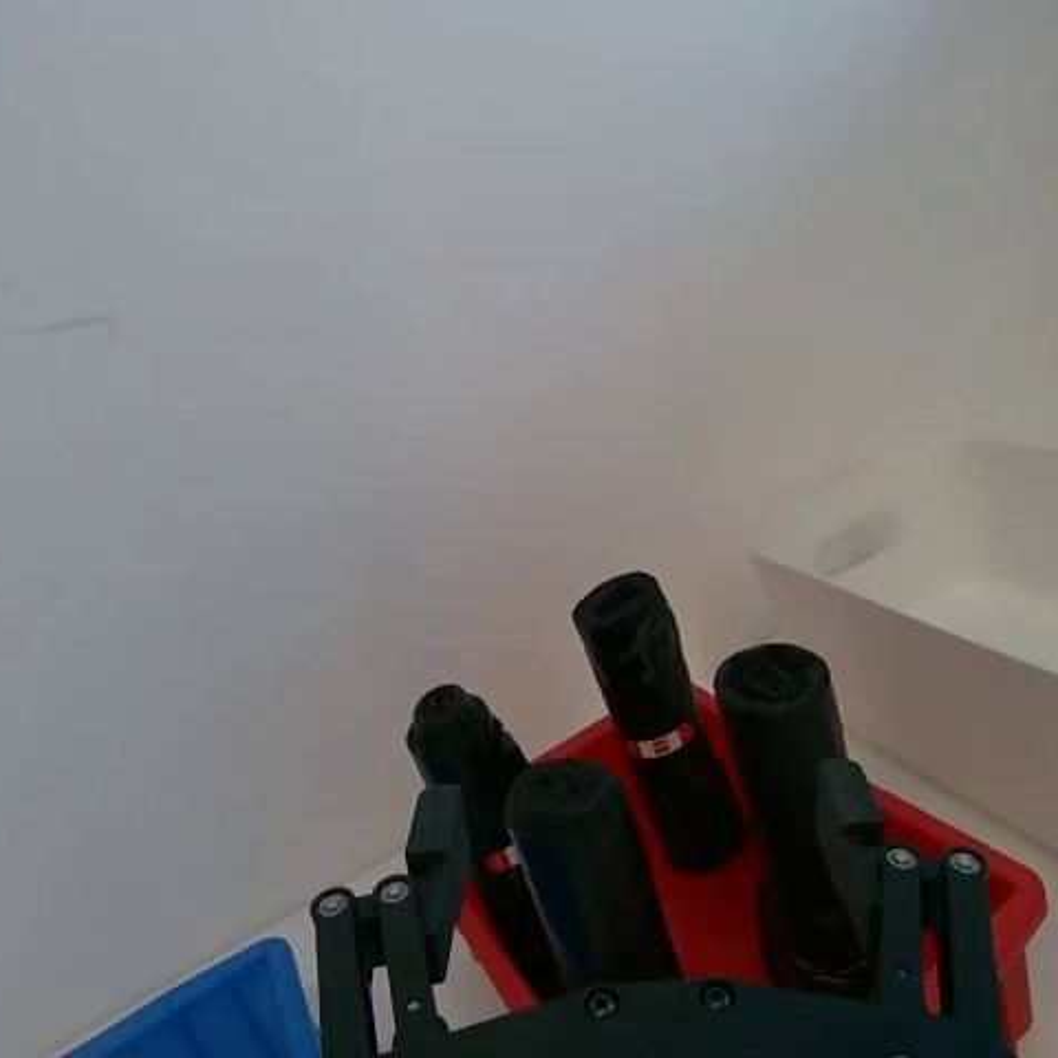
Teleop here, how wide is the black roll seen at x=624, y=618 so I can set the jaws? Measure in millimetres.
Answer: 37 millimetres, roughly.
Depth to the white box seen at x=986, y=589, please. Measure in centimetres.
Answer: Looks like 61.2 centimetres.
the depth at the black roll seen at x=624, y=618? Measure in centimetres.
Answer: I'd say 39.4 centimetres.
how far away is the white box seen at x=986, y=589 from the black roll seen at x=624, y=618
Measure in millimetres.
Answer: They're about 339 millimetres apart.
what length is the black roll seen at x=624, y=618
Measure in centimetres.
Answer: Around 15.8 centimetres, longest side.
